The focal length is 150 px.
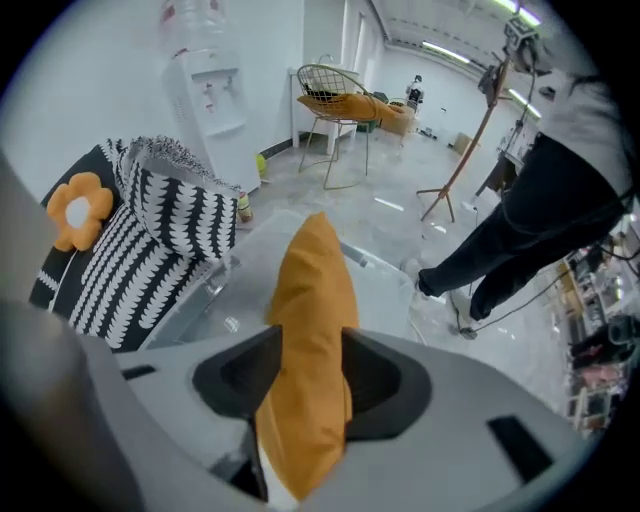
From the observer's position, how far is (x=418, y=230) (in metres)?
0.88

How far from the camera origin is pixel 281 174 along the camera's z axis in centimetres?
112.7

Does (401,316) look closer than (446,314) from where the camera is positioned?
Yes

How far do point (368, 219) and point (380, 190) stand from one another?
40.1 cm

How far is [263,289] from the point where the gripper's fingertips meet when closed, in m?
0.33

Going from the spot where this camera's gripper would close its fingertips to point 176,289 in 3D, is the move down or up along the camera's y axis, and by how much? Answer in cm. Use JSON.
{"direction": "down", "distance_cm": 3.4}

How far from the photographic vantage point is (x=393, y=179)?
4.013 ft

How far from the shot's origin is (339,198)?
0.98 metres

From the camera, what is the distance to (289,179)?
108.2 centimetres

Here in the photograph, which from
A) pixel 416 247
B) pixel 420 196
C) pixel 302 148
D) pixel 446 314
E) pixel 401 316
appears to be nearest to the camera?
pixel 401 316

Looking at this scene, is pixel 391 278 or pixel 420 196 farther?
pixel 420 196

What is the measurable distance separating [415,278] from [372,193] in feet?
2.29

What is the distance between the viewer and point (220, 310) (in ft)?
1.20

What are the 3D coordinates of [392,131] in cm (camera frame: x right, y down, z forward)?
(162.0, -253.8, 238.8)

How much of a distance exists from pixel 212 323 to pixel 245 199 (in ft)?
1.96

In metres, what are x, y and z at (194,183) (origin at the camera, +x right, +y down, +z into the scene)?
(-0.256, -0.156, 0.261)

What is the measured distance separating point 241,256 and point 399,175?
1.60 metres

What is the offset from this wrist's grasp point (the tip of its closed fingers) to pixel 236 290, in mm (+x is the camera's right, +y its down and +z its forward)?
(-206, 44, 285)

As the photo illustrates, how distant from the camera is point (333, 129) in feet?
3.91

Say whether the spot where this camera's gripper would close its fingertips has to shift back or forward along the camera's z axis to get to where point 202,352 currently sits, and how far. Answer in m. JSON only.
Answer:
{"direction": "back", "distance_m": 0.049}

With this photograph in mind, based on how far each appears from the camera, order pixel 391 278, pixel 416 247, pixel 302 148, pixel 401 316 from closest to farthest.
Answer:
pixel 401 316
pixel 391 278
pixel 416 247
pixel 302 148

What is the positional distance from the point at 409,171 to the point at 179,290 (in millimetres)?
2047

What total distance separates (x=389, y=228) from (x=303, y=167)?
0.88 m

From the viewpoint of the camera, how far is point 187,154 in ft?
0.72

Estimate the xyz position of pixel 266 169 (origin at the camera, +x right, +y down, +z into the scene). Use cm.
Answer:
(-39.9, -73.5, 116.9)

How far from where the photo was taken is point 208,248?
1.109 ft

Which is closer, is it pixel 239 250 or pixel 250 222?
pixel 239 250
